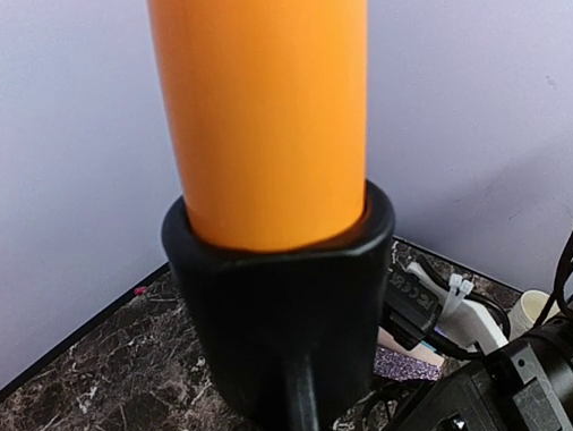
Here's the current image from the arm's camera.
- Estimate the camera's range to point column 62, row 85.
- 40.2 centimetres
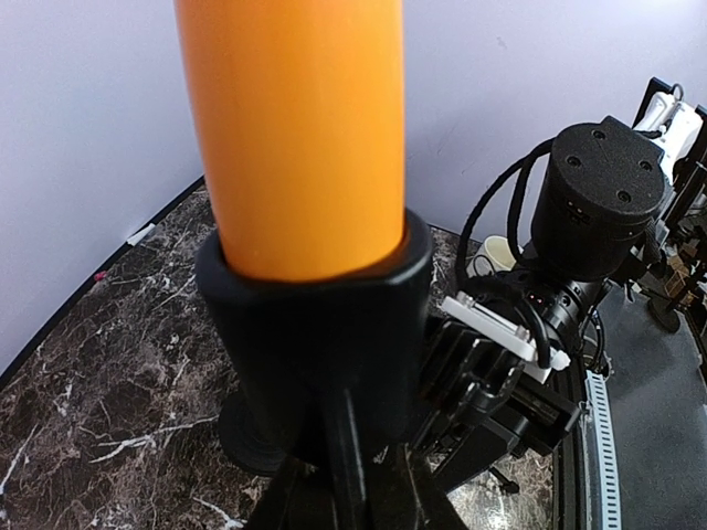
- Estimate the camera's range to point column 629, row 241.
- 13.2 centimetres
